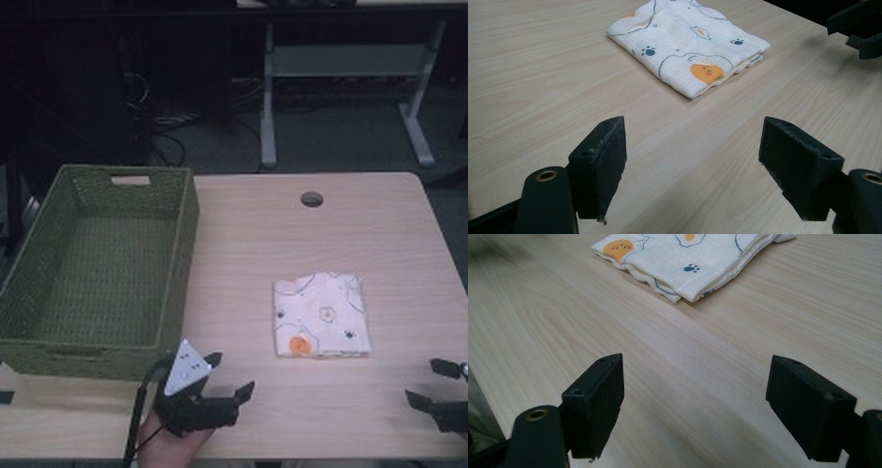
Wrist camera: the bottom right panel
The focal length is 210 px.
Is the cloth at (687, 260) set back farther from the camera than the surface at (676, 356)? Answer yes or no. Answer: Yes
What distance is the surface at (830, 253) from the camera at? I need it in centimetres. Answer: About 19.7 cm
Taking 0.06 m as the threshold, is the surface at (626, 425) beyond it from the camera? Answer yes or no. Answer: Yes
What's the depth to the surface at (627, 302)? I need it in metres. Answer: About 0.190 m
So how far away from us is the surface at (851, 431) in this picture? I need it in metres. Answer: About 0.062 m
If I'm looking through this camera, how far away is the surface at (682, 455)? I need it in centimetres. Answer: About 11.6 cm
